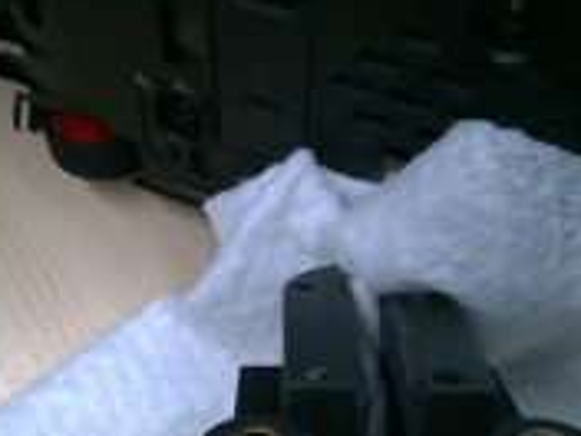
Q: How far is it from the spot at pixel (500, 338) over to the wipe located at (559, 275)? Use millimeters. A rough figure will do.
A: 10
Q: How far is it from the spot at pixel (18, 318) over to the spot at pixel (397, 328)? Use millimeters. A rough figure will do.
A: 75
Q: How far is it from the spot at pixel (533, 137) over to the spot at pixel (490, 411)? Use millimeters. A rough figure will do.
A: 38
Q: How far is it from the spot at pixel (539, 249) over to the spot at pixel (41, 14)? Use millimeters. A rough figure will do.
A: 81
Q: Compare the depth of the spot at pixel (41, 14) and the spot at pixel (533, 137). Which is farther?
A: spot at pixel (41, 14)
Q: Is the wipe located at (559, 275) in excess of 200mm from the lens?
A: no
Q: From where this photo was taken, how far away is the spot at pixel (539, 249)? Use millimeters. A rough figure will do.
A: 90
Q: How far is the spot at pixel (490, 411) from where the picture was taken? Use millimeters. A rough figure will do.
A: 67
